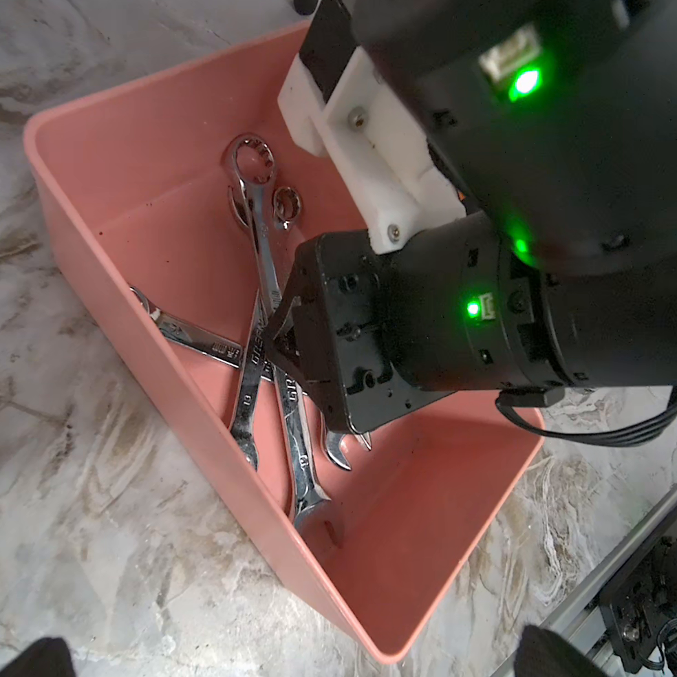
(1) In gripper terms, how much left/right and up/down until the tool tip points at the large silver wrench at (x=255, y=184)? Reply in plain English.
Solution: You'd go 2.3 cm to the left and 6.9 cm up.
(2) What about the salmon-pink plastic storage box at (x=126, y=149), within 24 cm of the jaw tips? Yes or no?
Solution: Yes.
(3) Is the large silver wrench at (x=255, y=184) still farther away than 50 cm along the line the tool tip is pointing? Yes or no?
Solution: No.
